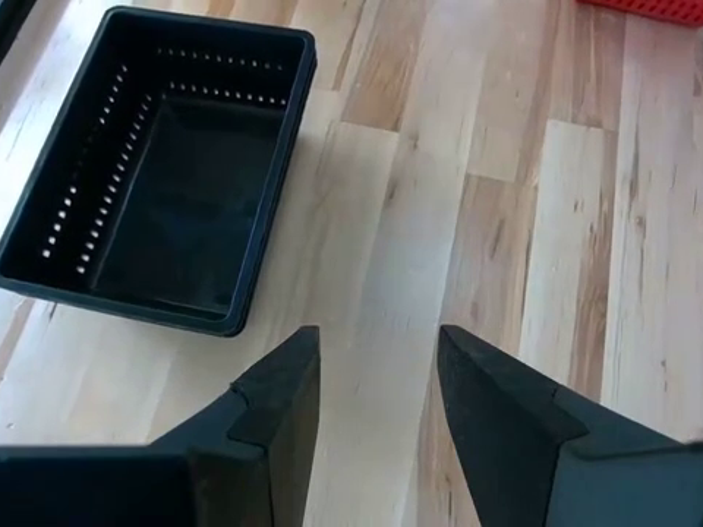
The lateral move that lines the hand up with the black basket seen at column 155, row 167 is 12 centimeters to the left.
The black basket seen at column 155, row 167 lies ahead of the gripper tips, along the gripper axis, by 19 centimeters.
